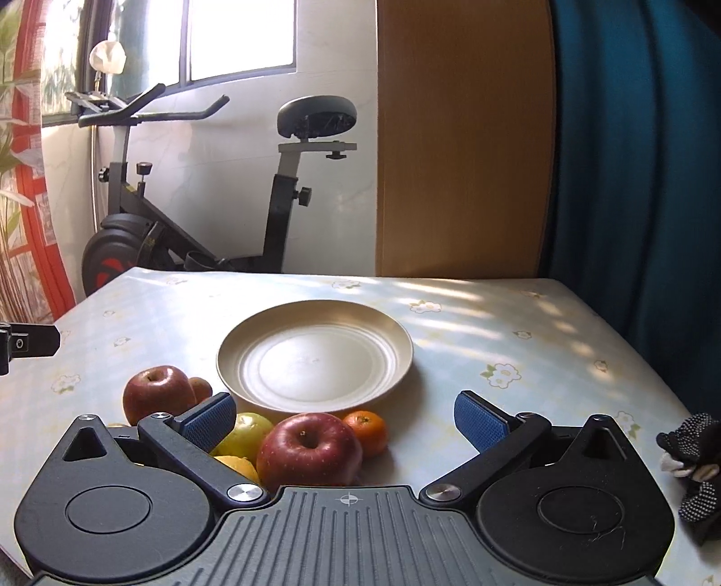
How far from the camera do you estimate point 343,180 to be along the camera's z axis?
108.8 cm

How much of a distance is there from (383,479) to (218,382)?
19.3cm

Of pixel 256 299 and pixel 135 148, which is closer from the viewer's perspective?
pixel 256 299

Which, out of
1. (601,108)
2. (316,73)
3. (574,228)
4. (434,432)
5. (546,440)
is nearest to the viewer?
(546,440)

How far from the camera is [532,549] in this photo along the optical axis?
39mm

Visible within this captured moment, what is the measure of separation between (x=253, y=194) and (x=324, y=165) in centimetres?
27.9

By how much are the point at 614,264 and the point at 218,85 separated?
127.1 cm

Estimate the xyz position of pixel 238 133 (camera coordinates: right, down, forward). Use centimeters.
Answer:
(-38.3, -64.8, 102.4)

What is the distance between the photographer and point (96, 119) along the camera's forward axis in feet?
1.835

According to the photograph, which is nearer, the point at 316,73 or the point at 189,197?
the point at 316,73

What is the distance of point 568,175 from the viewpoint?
0.467 meters

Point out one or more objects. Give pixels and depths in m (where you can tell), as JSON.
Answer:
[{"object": "large red apple", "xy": [308, 449], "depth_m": 0.190}, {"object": "yellow fruit", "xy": [237, 467]}, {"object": "small brown fruit", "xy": [200, 388], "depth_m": 0.282}, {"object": "orange", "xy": [367, 431], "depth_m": 0.235}, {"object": "green-yellow fruit", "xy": [245, 433], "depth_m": 0.218}, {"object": "dotted glove", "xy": [693, 455]}]

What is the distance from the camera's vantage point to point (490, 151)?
0.478m

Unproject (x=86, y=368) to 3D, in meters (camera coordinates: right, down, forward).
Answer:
(-0.328, 0.065, 0.329)

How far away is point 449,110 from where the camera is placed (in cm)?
45.1

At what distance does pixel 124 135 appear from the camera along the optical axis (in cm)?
76.6

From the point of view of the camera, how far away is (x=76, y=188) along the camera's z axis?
97.0cm

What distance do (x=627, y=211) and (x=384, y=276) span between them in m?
0.458
